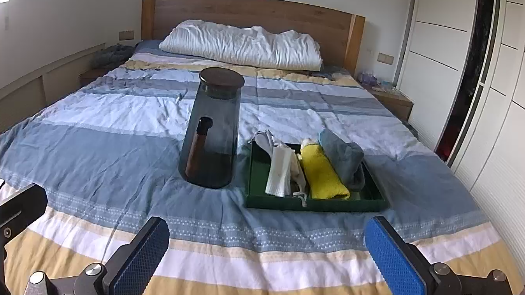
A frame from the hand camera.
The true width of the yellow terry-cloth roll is 2.6 inches.
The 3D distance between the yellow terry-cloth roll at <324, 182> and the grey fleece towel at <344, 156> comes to 2.9 inches.
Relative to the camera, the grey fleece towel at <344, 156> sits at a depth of 20.5 inches.
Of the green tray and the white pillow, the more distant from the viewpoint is the white pillow.
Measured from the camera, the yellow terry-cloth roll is 20.7 inches away.
